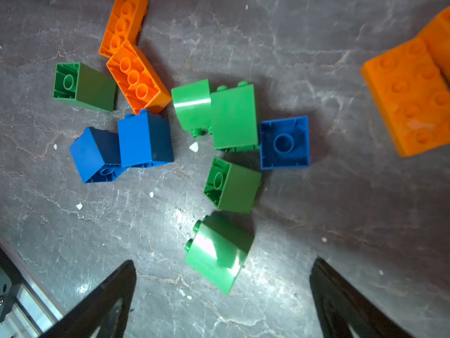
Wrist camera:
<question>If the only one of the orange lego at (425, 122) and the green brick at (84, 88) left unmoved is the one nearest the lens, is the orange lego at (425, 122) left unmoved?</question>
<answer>Yes</answer>
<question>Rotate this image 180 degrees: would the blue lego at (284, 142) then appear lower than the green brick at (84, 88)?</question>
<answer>No</answer>
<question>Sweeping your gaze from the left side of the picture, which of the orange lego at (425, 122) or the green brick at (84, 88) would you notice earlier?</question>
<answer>The green brick</answer>
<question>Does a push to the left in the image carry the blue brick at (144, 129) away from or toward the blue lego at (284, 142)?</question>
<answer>Away from</answer>
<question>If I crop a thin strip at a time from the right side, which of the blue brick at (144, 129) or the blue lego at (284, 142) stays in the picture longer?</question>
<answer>The blue brick</answer>
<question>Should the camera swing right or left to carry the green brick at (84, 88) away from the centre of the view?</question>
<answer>Right</answer>
